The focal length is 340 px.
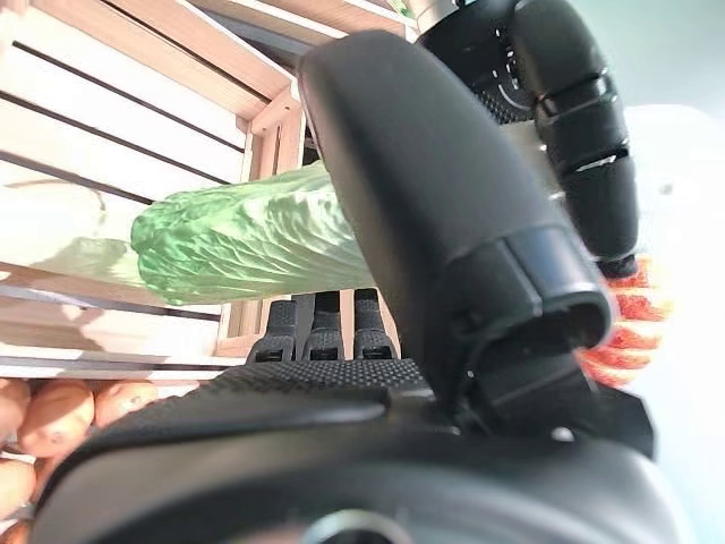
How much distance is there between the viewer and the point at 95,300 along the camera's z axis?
0.452 meters

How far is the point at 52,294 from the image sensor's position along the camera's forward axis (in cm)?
42.3

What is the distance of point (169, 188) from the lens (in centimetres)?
55.4

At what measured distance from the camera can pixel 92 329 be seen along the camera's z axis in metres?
0.444

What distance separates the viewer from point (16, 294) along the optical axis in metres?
0.397

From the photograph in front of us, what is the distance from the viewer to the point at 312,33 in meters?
0.591

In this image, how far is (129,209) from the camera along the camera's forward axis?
0.513 metres

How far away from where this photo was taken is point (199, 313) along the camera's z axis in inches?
21.36

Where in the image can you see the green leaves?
(249, 244)
